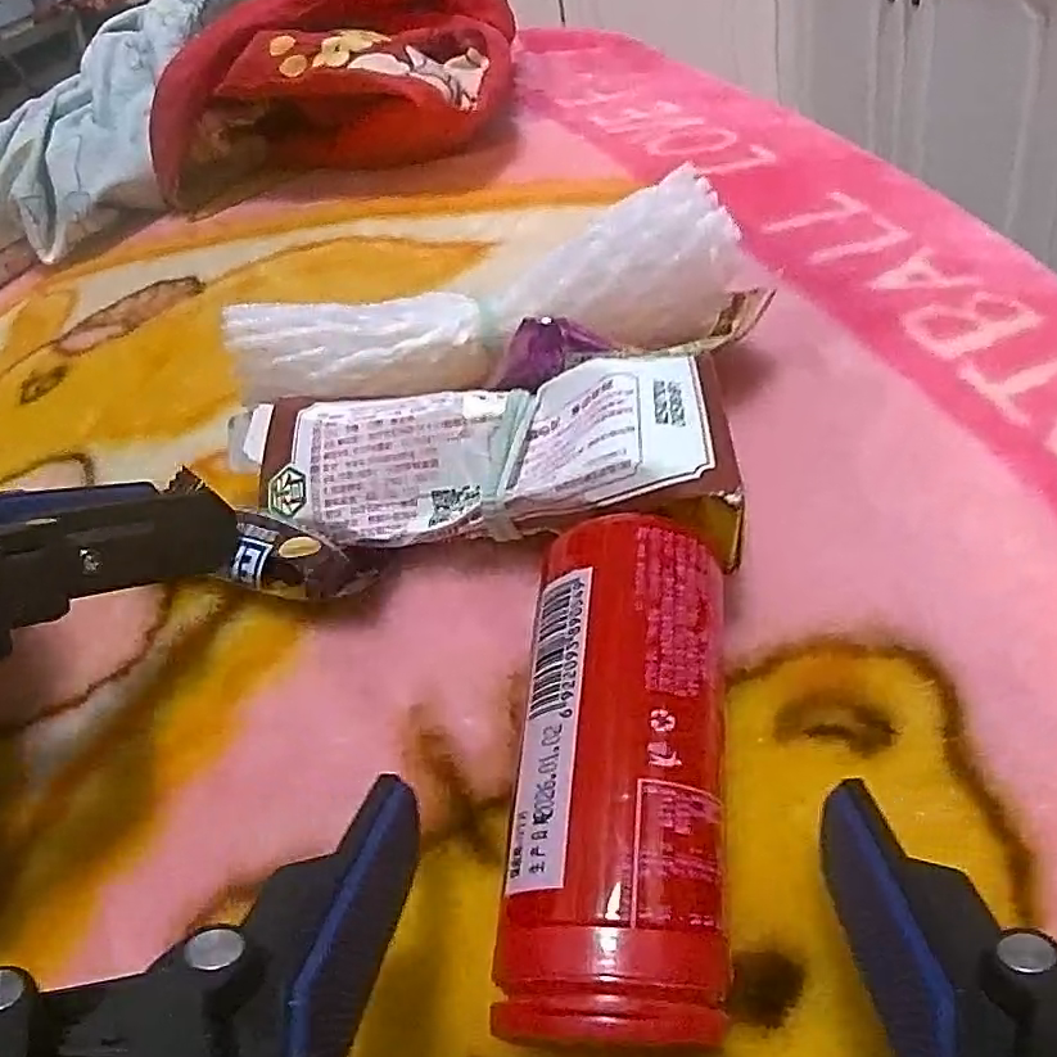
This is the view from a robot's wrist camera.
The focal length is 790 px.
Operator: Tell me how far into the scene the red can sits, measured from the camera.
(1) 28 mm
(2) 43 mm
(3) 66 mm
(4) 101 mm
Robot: 4
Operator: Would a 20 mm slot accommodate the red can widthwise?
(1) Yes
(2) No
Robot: 2
